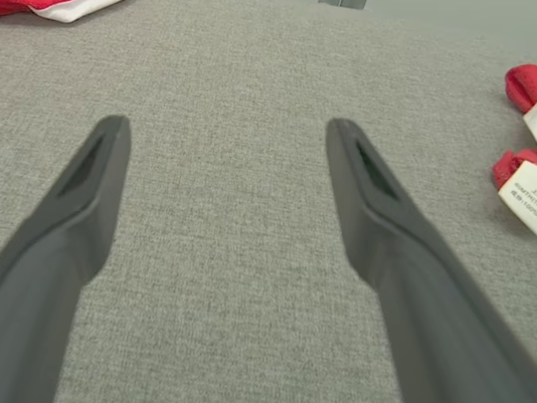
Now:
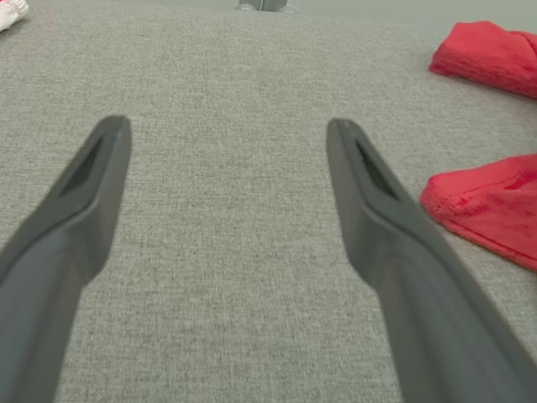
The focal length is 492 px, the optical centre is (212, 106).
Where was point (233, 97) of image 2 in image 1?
[330, 81]
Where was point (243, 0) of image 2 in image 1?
out of view
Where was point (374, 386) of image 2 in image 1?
hidden
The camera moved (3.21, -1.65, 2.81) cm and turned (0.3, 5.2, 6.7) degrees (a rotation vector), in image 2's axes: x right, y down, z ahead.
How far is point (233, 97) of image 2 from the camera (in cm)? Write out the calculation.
In image 1: (330, 81)
Lens distortion: small
Without the rotation = (330, 81) rotated by (-0.3, -5.2, -6.7) degrees = (280, 73)
Disparity in x = 280 - 233 = 47 px
Pixels from centre = 280 - 212 = 68 px
Depth = (focal length × move right - pixels from centre × move ahead) / disparity = (492 × 3.21 - 68 × 2.81) / 47 = (1579.32 - 191.08) / 47 = 1388.24 / 47 = 29.5 cm
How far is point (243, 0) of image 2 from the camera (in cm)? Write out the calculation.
In image 1: out of view, so can't triangulate
Depth by eye ≈ 74.0 cm
